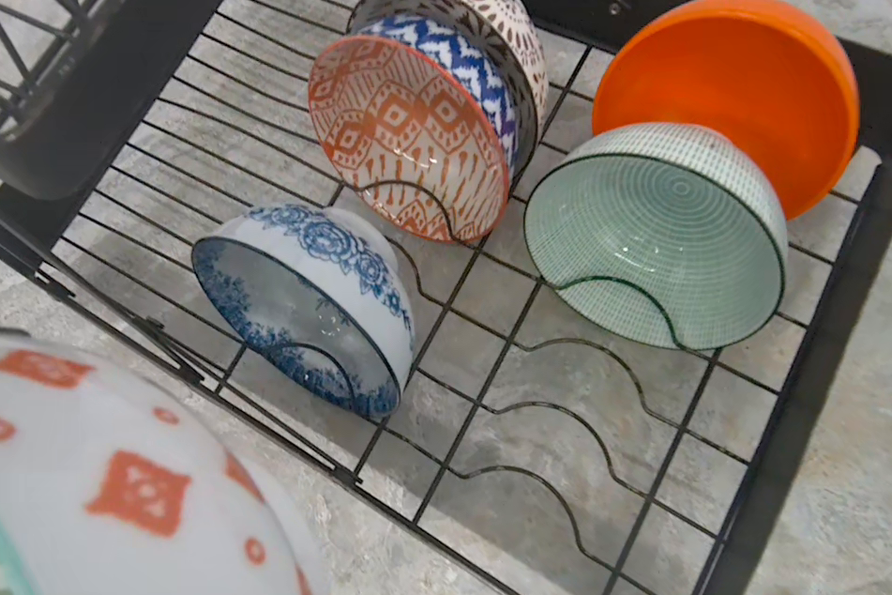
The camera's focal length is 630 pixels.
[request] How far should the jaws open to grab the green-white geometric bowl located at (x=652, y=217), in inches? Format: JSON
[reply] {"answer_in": 4.5}
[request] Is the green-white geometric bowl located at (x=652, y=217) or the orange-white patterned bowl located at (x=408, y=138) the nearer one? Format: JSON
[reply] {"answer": "green-white geometric bowl"}
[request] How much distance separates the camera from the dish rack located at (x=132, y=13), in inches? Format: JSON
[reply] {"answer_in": 5.0}
